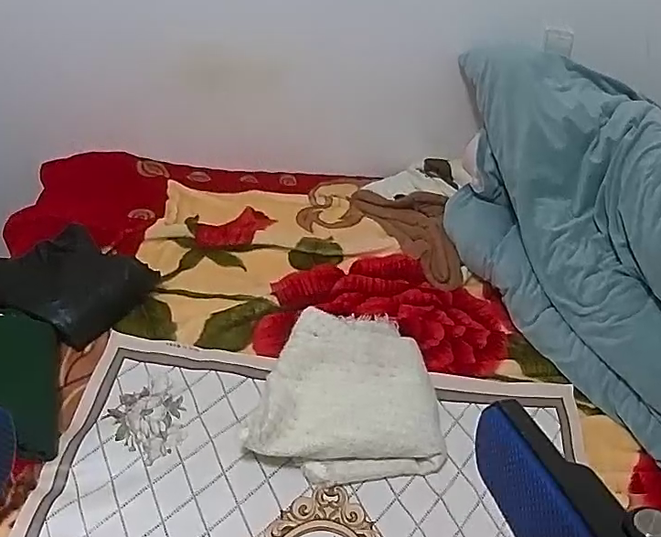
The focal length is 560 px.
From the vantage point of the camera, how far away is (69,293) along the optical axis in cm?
93.9

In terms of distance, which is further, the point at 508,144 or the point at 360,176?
the point at 360,176

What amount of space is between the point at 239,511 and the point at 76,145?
111.3 centimetres

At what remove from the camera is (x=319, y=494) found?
76.2cm

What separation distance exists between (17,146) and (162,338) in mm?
851

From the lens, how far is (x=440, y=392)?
3.050 feet

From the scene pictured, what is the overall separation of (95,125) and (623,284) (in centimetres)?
130.5

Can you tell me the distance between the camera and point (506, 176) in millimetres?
1114

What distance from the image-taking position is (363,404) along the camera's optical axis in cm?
79.9

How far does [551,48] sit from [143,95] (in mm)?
1037

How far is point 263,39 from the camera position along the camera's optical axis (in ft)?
4.062

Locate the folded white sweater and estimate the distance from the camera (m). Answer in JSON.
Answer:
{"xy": [348, 396], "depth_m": 0.806}

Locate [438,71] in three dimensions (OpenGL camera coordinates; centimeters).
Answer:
(27.3, 47.0, -129.1)

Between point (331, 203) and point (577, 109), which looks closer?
point (577, 109)

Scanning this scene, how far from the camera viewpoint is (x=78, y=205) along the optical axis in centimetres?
125.7

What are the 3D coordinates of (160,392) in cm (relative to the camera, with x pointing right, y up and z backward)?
(-27.5, -20.7, -87.8)

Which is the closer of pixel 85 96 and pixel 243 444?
pixel 243 444

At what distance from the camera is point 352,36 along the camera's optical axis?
1.236 metres
